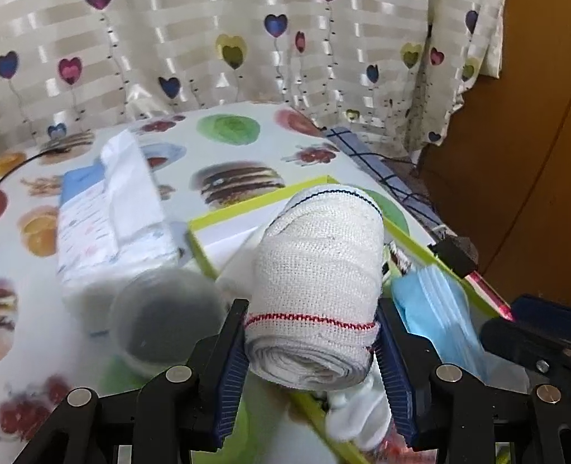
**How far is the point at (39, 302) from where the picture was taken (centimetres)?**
23.4 cm.

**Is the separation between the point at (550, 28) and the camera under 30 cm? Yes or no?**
No.

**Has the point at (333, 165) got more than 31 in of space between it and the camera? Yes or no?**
No.

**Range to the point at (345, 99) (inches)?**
31.6 in.

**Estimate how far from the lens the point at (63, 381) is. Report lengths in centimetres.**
19.1 cm.

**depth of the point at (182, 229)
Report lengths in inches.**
12.6 in.

